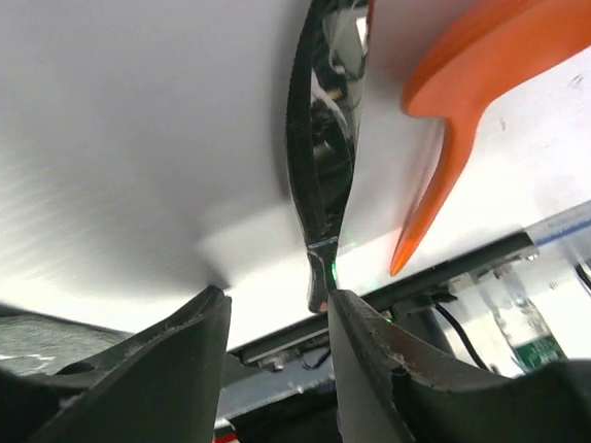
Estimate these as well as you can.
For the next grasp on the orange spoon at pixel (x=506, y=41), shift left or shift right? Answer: right
